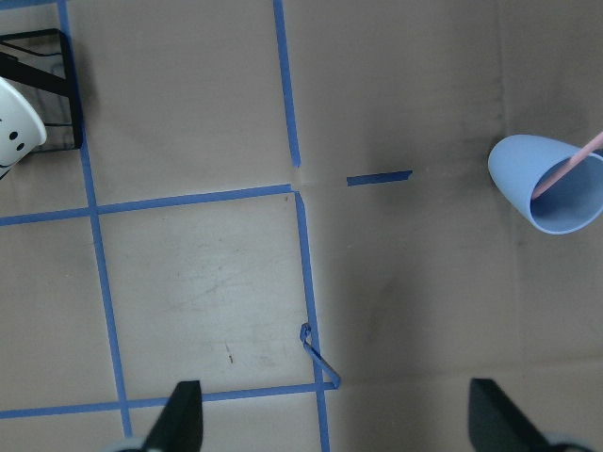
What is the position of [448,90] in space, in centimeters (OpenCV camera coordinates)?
(15.7, -14.7, 47.7)

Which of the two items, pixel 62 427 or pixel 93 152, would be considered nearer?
pixel 93 152

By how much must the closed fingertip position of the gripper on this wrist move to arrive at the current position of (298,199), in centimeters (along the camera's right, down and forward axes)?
(-2.0, -8.8, 33.5)

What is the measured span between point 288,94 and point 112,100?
19.8 centimetres

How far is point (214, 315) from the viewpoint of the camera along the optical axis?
51.3cm

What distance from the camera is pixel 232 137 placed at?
19.28 inches

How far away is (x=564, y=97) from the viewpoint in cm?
47.4

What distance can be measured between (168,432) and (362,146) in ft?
1.353

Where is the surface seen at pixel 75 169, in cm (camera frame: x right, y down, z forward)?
(-26.3, -6.4, 49.8)

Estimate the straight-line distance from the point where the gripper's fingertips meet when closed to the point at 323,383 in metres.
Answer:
0.380

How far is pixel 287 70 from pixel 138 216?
0.237 metres

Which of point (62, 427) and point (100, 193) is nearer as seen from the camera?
point (100, 193)

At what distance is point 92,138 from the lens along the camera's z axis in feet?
1.622

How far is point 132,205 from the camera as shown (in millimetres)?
501

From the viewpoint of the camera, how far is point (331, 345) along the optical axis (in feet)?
1.682

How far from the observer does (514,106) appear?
1.564ft

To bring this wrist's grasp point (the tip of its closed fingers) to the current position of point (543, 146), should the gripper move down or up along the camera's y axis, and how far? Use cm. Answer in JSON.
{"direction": "up", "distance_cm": 13.1}

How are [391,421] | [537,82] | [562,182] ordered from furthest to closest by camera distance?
[391,421]
[537,82]
[562,182]

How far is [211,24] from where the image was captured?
0.477m

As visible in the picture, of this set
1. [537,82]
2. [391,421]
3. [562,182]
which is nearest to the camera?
[562,182]

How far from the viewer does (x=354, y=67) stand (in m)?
0.477

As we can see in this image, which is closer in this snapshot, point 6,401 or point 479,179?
point 479,179

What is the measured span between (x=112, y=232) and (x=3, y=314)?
0.170m

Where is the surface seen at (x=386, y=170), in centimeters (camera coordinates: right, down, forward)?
(9.1, -6.1, 48.9)

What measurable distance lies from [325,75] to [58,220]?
348mm

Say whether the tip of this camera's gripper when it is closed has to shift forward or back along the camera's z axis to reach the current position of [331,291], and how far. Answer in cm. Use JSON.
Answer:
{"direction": "forward", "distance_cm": 34.5}

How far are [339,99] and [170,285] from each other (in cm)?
28.9
